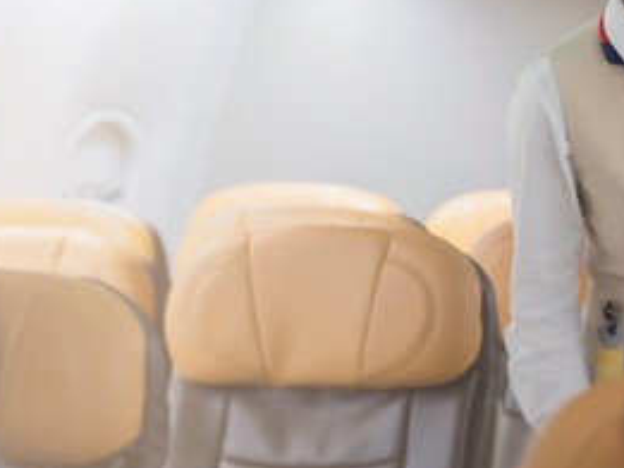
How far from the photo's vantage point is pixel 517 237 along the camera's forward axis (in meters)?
3.27

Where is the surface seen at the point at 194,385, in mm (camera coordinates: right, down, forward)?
(-251, 327, 4861)

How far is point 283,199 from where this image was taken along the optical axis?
7.83 meters

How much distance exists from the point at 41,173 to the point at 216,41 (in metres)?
1.22

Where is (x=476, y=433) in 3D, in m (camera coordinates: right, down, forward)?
(0.35, 0.43, 4.77)

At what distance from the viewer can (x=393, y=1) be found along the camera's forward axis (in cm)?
962

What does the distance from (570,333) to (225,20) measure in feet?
21.3

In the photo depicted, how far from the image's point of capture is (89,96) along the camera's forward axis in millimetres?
8917

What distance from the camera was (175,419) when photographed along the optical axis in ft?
16.1

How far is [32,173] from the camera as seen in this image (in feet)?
28.4

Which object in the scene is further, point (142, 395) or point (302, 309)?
point (302, 309)

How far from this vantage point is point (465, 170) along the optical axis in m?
9.69

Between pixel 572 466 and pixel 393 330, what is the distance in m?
2.64

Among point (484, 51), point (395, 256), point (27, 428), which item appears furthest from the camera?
point (484, 51)

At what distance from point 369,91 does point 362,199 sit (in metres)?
1.89

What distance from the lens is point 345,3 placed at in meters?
9.73

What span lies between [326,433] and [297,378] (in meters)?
0.14

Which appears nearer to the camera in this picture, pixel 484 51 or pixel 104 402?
pixel 104 402

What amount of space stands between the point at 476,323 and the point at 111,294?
1.44 meters

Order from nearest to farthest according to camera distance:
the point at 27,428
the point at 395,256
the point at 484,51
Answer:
1. the point at 27,428
2. the point at 395,256
3. the point at 484,51

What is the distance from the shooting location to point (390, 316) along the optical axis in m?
4.67

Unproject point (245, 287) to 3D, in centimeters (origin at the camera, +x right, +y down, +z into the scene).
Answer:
(-14, 11, 473)
